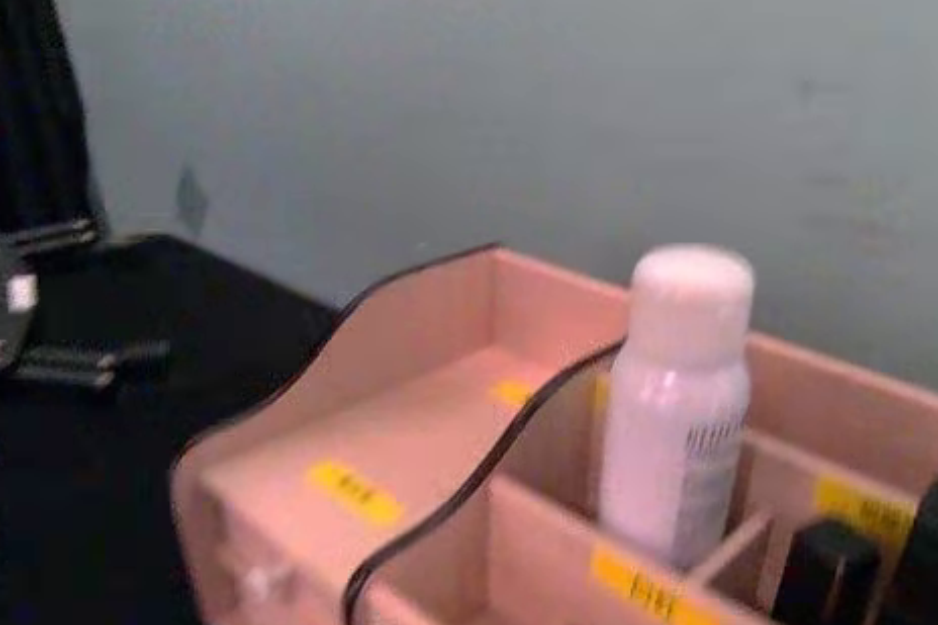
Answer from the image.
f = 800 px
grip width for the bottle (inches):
1.6
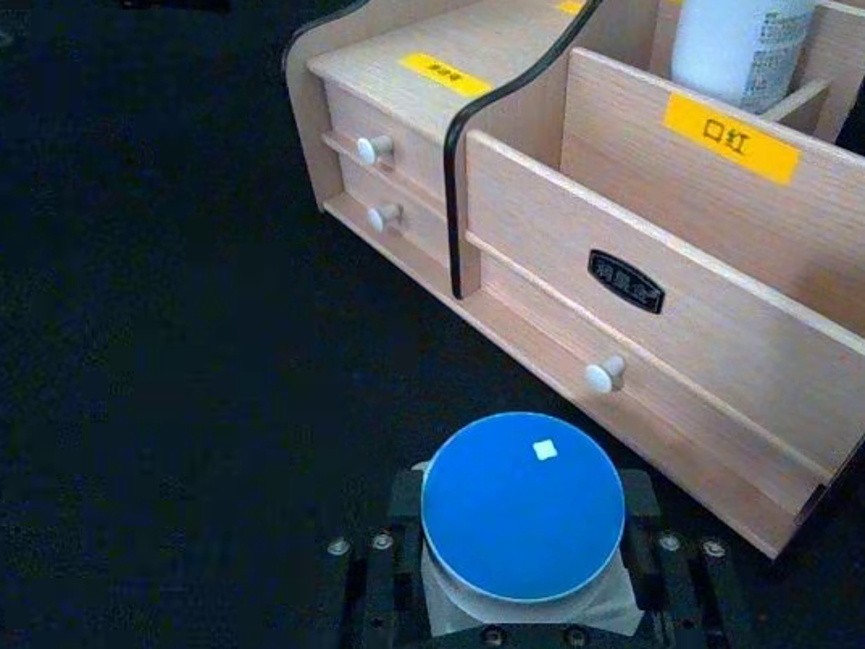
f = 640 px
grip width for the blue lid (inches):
1.8
